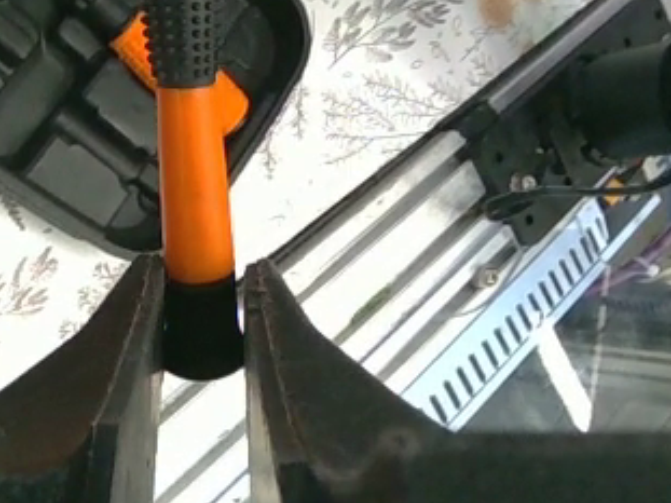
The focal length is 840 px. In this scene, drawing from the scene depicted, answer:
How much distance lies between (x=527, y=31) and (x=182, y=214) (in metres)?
0.410

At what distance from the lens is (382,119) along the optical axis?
42.8cm

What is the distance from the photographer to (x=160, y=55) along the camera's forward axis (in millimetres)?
121

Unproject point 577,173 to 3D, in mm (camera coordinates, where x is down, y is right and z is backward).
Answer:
(-46, 136, -498)

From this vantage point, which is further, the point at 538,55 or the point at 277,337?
the point at 538,55

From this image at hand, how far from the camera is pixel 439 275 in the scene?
45.0cm

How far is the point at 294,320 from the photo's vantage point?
113 mm

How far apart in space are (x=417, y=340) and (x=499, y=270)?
69 millimetres

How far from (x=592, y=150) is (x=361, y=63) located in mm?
157

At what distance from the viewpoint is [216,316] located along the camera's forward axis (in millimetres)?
133

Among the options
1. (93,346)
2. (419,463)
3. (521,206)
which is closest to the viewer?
(419,463)

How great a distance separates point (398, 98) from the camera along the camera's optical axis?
43.5 centimetres

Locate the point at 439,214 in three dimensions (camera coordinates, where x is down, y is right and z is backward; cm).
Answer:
(-2.0, 5.3, -45.2)

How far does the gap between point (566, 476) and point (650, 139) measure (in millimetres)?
466

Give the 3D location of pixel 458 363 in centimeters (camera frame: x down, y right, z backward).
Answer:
(5.7, 6.2, -45.7)

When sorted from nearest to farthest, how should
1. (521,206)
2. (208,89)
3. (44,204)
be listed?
(208,89)
(44,204)
(521,206)

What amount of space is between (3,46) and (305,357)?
0.788 ft

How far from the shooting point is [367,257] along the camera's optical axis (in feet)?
1.386

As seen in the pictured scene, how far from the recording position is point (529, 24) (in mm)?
497

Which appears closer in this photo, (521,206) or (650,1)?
(521,206)

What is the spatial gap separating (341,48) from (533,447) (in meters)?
0.393

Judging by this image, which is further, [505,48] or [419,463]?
[505,48]

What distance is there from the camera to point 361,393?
0.295ft
